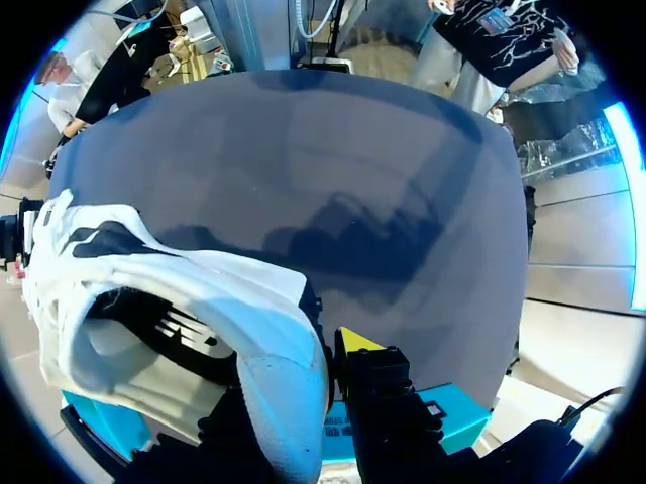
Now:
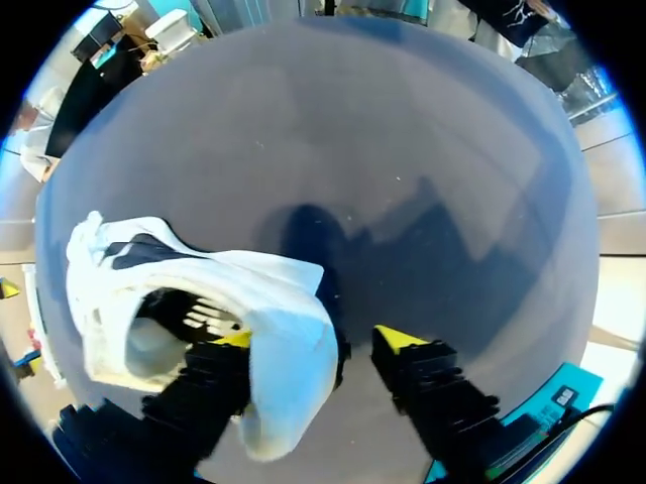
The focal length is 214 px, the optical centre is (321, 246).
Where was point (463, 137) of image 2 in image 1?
[313, 165]
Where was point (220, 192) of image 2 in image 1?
[179, 183]
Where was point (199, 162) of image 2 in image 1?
[174, 166]
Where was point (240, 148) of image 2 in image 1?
[192, 163]
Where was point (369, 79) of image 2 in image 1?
[266, 127]
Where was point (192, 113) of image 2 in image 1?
[177, 136]
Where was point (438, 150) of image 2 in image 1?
[287, 174]
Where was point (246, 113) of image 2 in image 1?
[199, 144]
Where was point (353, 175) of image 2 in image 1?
[233, 185]
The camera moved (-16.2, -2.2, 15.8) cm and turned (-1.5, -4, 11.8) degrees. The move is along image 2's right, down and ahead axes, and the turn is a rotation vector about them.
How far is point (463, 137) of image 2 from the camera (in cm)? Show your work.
Match in image 1: (313, 165)
Lens distortion: too large to triangulate
Estimated depth ~ 16.2 cm
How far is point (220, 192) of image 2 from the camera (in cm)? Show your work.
Match in image 1: (179, 183)
Lens distortion: too large to triangulate
Estimated depth ~ 16.2 cm
